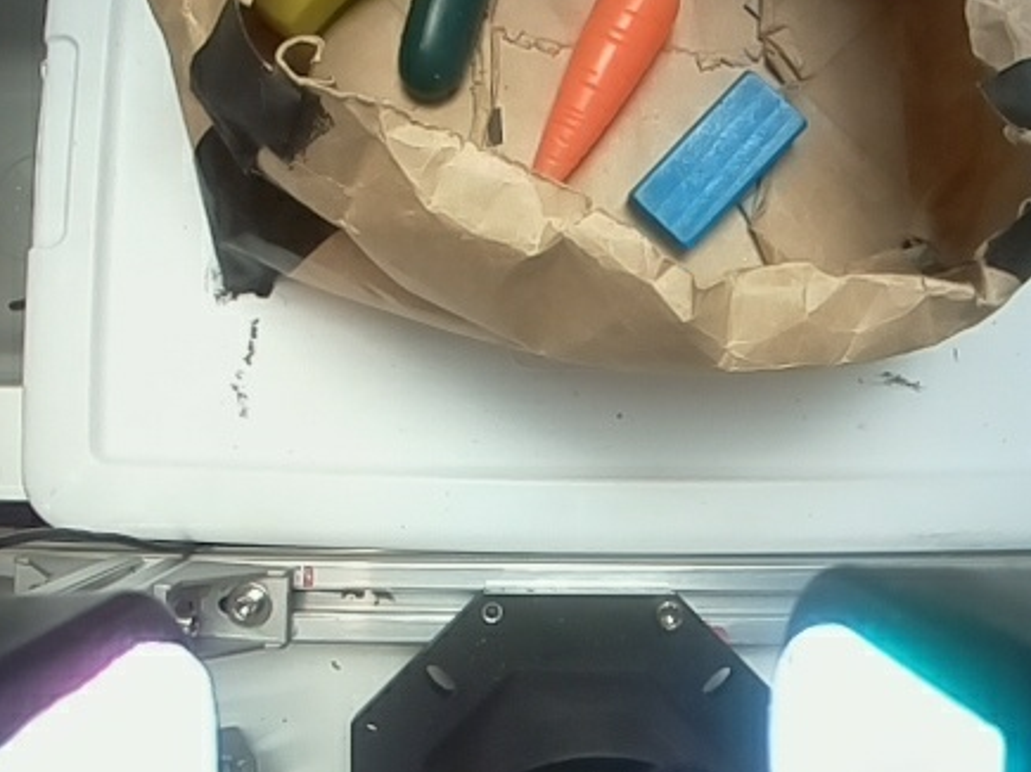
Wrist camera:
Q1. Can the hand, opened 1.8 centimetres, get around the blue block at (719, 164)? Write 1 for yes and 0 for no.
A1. 0

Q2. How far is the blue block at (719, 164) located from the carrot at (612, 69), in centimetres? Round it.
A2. Roughly 5 centimetres.

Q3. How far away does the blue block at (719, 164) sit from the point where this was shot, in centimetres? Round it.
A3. Roughly 27 centimetres.

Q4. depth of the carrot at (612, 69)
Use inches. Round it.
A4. Roughly 11 inches.

